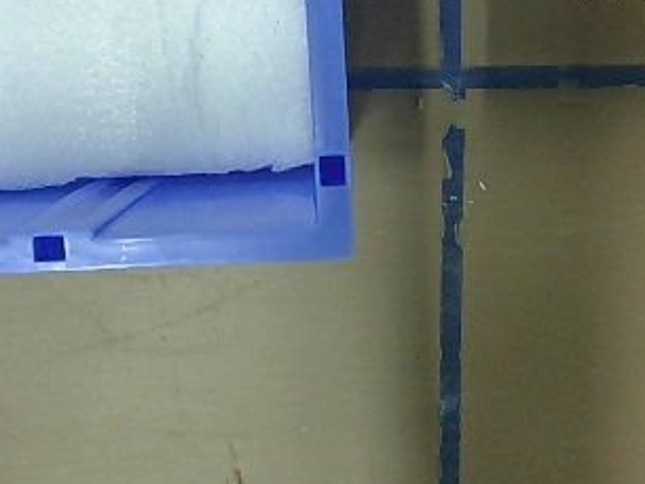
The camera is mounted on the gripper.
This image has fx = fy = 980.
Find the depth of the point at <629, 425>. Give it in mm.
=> That's 476mm.
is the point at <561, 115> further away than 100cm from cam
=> No.
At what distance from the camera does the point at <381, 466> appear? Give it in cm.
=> Roughly 48.0cm from the viewpoint.
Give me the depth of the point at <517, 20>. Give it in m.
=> It's roughly 0.440m from the lens.
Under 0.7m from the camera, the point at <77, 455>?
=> Yes.
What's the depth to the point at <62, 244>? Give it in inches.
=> It's 12.5in away.
